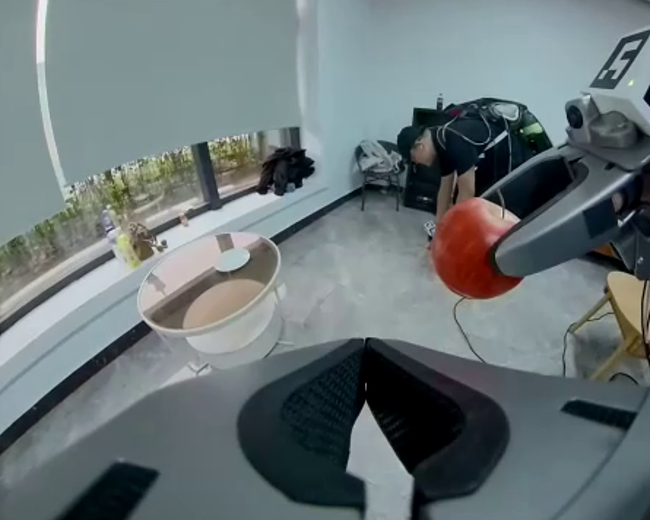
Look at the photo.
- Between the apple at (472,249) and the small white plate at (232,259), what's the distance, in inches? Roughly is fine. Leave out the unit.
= 39
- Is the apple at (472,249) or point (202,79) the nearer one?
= apple at (472,249)
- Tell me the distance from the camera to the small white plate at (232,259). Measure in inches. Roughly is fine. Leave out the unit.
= 38
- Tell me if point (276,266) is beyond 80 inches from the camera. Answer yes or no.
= no
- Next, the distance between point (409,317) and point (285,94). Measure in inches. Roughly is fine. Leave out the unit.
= 81
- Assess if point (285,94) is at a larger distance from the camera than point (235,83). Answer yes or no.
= yes
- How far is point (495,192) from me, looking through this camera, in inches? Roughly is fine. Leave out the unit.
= 6
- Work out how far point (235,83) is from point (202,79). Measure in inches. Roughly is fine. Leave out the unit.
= 10
